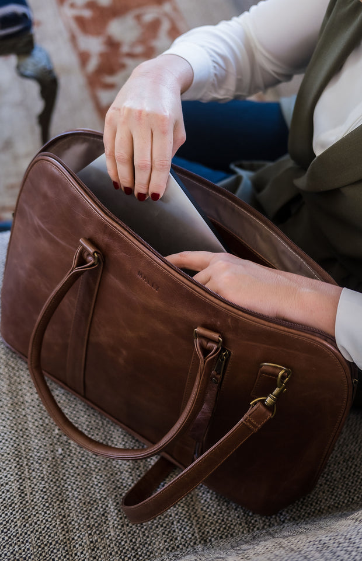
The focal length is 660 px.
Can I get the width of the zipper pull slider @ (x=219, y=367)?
approx. 0.4 inches

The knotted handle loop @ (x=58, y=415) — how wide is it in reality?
approx. 6.9 inches

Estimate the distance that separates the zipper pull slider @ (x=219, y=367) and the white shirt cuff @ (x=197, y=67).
approx. 15.3 inches

